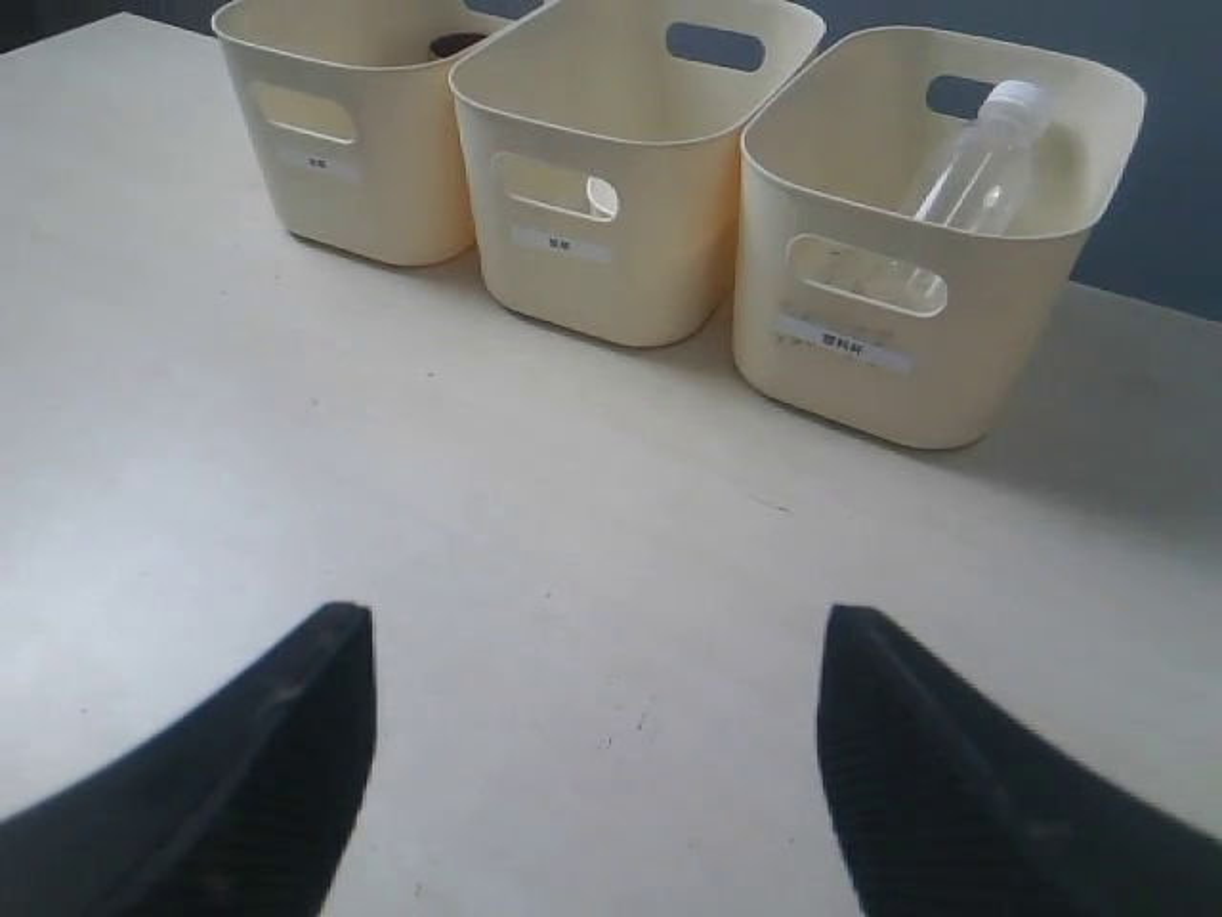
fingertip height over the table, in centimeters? 25.1
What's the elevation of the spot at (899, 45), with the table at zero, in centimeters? 13.0
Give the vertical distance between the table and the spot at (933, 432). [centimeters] 1.7
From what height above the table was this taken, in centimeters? 35.5
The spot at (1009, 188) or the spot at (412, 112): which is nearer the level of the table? spot at (1009, 188)
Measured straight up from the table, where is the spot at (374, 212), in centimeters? 4.3
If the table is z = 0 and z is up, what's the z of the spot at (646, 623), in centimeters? 0.0
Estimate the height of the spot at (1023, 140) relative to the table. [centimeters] 9.7
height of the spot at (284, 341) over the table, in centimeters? 0.0
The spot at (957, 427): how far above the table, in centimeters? 2.0
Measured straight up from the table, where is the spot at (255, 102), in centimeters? 10.2
